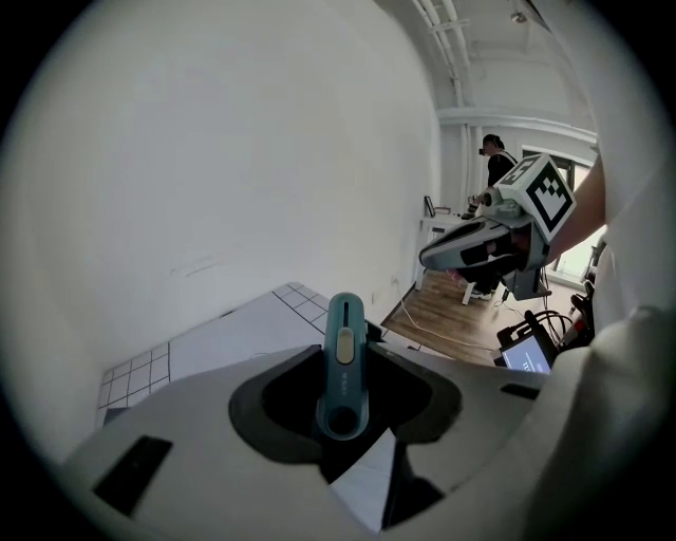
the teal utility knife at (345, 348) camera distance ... 98 mm.
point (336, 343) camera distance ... 101 mm.
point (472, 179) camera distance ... 1550 mm.
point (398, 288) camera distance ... 1230 mm.
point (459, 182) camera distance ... 1669 mm.
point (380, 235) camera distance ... 816 mm.
